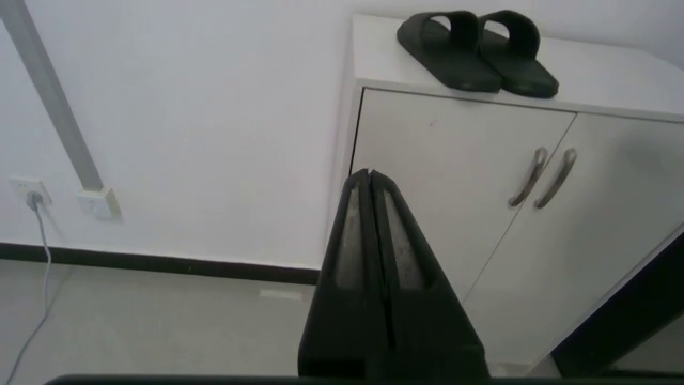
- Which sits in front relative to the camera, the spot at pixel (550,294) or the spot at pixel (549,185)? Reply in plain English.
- The spot at pixel (549,185) sits closer.
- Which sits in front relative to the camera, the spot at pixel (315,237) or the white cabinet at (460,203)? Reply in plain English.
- The white cabinet at (460,203) sits closer.
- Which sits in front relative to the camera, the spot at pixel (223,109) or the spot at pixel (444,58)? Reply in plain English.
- The spot at pixel (444,58) sits closer.
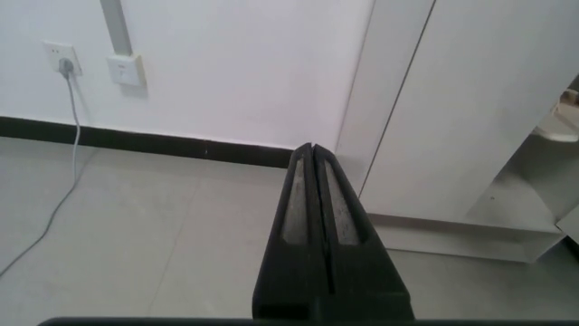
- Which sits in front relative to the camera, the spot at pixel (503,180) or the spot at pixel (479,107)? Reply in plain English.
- The spot at pixel (479,107) sits closer.
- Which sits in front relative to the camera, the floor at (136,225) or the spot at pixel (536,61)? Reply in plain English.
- The spot at pixel (536,61) sits closer.
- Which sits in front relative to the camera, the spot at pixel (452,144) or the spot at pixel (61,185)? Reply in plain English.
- The spot at pixel (452,144) sits closer.
